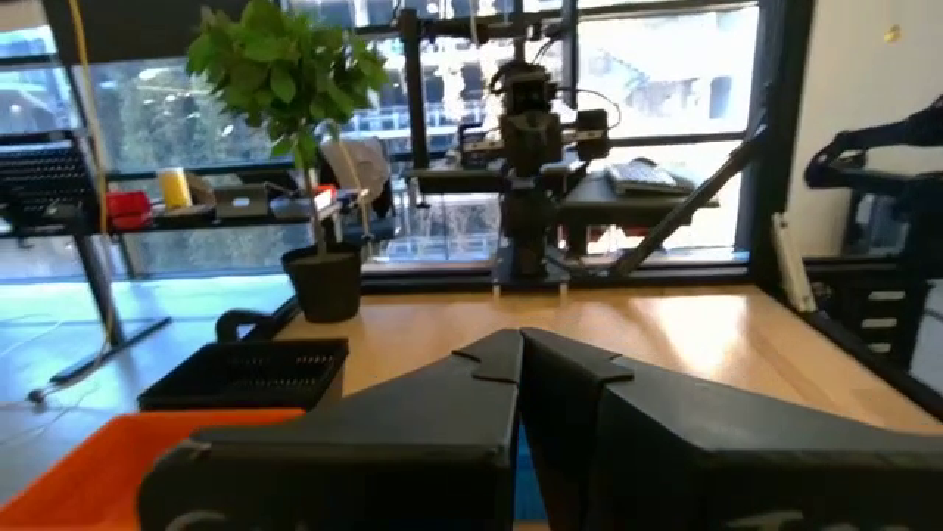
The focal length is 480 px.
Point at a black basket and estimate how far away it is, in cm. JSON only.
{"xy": [252, 375], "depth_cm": 52.0}
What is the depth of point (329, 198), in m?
2.305
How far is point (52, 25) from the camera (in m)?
3.076
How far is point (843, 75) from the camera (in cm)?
238.3
